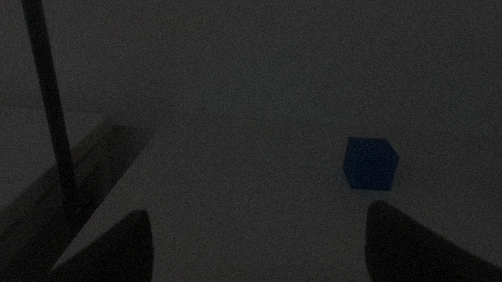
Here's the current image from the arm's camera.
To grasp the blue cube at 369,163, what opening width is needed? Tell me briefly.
Close to 6.9cm.
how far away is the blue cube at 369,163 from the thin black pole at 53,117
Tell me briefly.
About 39.5cm.
